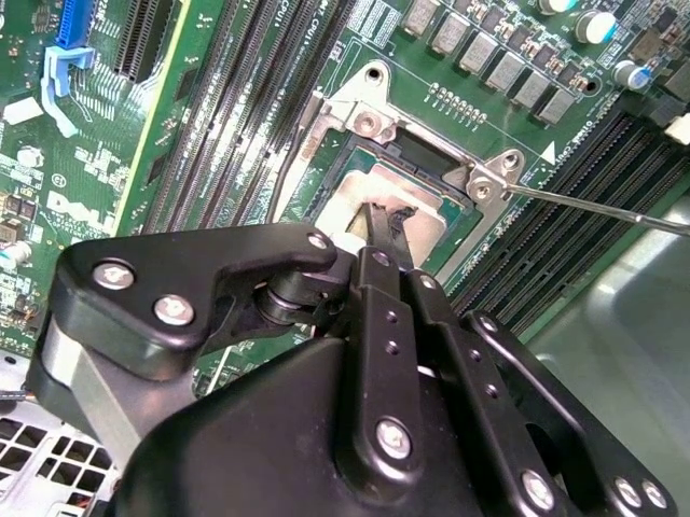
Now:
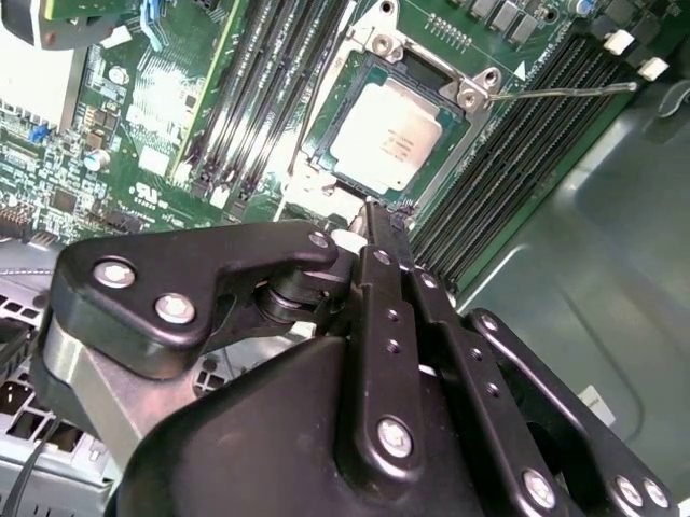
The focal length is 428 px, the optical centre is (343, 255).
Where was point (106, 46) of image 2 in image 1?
[11, 122]
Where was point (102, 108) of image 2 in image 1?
[15, 194]
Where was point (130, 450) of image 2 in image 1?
on the gripper
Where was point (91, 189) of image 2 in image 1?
[11, 284]
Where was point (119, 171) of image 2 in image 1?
[44, 265]
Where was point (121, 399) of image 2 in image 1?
on the gripper
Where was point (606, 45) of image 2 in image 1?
[668, 132]
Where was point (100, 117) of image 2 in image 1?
[13, 205]
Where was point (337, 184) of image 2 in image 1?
hidden
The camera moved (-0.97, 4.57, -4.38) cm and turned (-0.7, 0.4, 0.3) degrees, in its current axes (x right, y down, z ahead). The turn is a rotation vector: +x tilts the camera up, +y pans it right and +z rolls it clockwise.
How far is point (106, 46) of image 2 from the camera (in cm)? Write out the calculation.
In image 1: (11, 122)
Lens distortion: small
Corrected for the turn = (11, 122) rotated by (0.7, -0.4, -0.3) degrees = (4, 117)
Parallax in x = 4 - 106 = -102 px
Pixels from centre = 4 - 343 = -339 px
Depth = (focal length * move right - pixels from centre * move ahead) / parallax = (428 * (-0.97) - (-339) * (-4.38)) / (-102) = (-415.16 - 1484.82) / (-102) = -1899.98 / (-102) = 18.6 cm
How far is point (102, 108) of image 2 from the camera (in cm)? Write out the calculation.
In image 1: (15, 194)
Lens distortion: small
Corrected for the turn = (15, 194) rotated by (0.7, -0.4, -0.3) degrees = (9, 190)
Parallax in x = 9 - 102 = -93 px
Pixels from centre = 9 - 343 = -334 px
Depth = (focal length * move right - pixels from centre * move ahead) / parallax = (428 * (-0.97) - (-334) * (-4.38)) / (-93) = (-415.16 - 1462.92) / (-93) = -1878.08 / (-93) = 20.2 cm
